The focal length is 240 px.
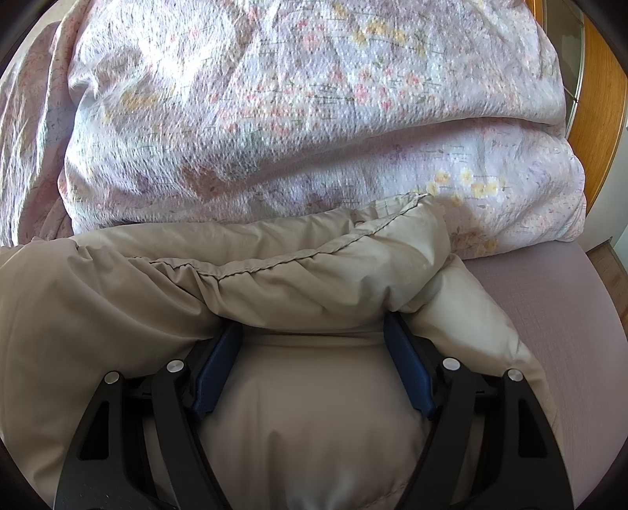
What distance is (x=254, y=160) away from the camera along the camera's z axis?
0.13 m

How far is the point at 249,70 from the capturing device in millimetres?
103

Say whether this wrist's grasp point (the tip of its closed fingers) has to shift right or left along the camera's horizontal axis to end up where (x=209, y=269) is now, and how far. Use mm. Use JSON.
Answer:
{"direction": "left", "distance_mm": 48}

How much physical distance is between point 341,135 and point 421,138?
0.218 ft

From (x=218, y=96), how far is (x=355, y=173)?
10.8cm

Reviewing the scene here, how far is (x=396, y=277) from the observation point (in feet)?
0.32

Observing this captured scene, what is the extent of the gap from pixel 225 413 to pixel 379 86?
17.4cm

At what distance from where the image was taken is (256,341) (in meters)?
0.12

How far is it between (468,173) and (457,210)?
0.103 ft

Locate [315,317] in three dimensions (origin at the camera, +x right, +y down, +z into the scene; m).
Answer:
(0.002, 0.024, 0.102)

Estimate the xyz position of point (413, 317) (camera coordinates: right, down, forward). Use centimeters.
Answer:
(5.2, 2.8, 11.3)

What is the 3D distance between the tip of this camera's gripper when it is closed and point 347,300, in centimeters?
3.8

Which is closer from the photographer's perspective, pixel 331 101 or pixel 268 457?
pixel 268 457

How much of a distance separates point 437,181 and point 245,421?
19.0cm

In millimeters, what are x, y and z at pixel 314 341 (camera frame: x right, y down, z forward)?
(2, 39, 116)

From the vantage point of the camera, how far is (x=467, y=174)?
15.0 cm

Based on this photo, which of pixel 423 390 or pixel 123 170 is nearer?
pixel 423 390

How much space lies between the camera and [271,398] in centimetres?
8.8

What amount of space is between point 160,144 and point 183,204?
4.6cm

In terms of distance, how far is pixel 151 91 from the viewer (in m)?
0.10

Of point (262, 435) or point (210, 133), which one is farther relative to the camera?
point (210, 133)

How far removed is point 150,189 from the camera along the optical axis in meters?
0.13

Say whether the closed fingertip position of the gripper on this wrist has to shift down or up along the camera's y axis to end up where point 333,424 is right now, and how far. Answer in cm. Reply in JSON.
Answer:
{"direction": "down", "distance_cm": 2.6}

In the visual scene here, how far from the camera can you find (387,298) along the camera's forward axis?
10.4cm

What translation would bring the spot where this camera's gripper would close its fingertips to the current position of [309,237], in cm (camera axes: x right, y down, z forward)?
(-0.3, -5.0, 0.9)
